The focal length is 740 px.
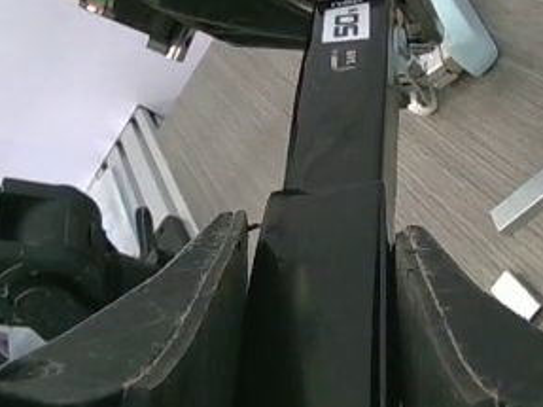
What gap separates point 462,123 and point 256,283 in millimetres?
266

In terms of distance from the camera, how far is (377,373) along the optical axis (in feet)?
0.407

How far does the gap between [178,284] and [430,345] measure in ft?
0.119

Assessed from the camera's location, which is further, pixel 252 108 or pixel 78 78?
pixel 78 78

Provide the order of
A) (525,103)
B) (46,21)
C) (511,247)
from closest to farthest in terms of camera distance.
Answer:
(511,247), (525,103), (46,21)

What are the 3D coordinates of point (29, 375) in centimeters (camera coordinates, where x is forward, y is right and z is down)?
(7.5, -2.3, 1.7)

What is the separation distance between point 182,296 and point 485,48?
302 mm

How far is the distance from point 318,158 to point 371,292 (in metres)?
0.044

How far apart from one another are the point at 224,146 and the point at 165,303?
503 mm

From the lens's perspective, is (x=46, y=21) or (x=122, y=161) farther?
(x=122, y=161)

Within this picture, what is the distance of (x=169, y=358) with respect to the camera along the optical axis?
83 millimetres

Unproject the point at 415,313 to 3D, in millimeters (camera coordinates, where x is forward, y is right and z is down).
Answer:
(106, 21, 16)

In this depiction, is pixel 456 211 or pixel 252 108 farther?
pixel 252 108

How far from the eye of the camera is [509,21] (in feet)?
1.243

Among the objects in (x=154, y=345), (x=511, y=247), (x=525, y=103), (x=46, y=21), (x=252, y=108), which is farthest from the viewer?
(x=46, y=21)

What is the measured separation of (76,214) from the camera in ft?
1.541

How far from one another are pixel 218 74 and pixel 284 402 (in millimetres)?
556

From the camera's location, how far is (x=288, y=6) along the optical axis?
0.288 metres

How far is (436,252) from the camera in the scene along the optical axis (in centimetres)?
11.9

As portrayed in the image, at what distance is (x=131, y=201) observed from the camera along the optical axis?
712 millimetres

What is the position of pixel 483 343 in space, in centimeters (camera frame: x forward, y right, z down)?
(8.4, 2.4, 1.6)

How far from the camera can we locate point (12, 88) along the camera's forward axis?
74.3cm

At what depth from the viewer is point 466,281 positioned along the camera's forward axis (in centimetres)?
10.6
